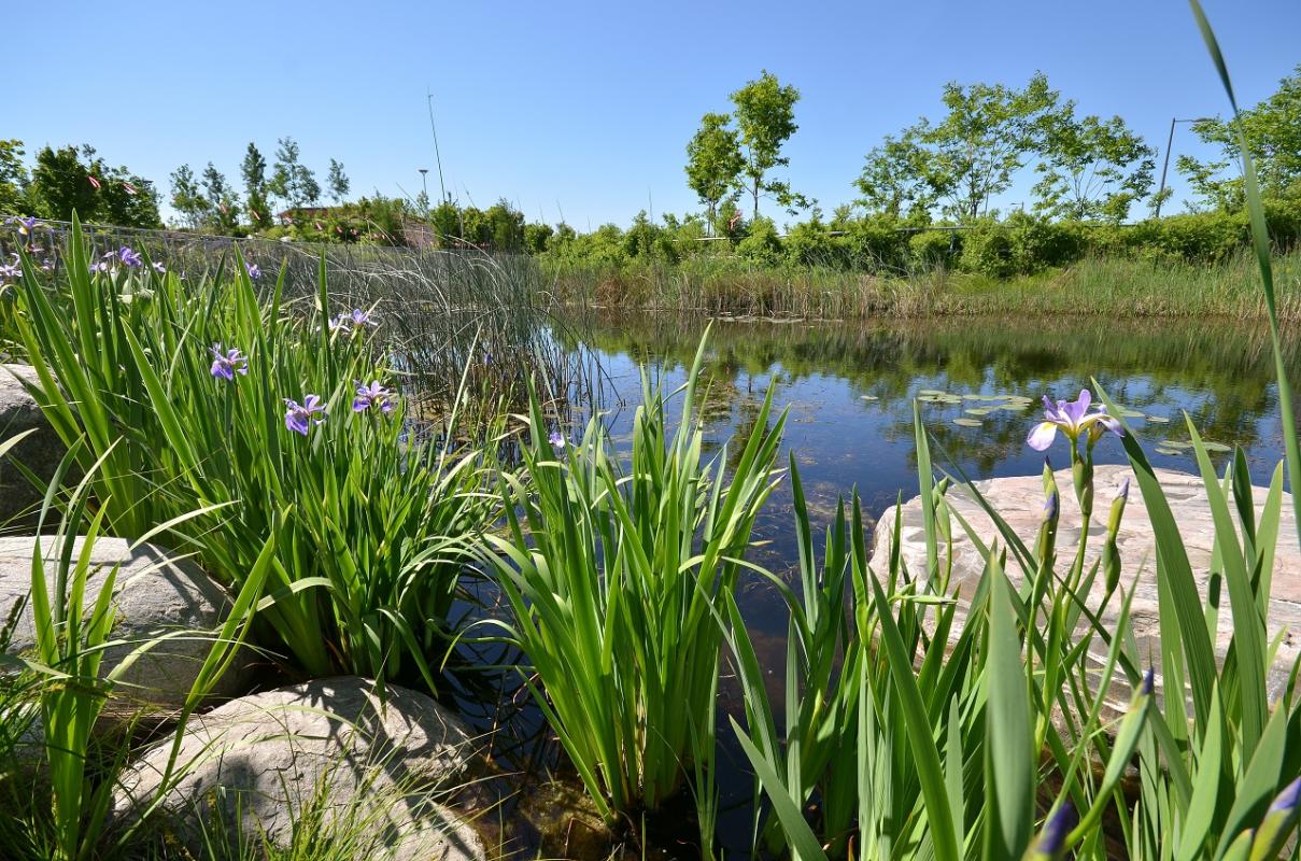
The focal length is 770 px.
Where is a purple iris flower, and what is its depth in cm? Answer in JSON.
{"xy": [1071, 422], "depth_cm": 69.2}
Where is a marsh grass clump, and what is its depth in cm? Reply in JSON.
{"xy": [631, 591], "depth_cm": 94.2}
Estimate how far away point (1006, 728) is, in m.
0.389
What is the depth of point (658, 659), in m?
0.961
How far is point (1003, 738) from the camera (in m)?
0.387
